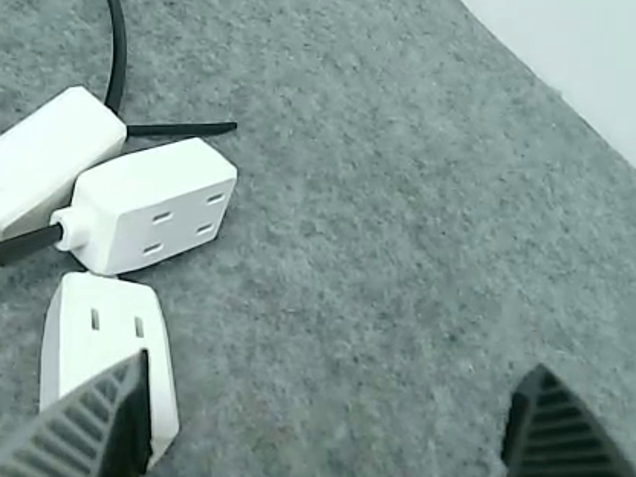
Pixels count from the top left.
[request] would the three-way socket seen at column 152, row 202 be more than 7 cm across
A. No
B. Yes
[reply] A
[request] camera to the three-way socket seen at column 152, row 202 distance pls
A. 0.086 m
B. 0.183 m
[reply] B
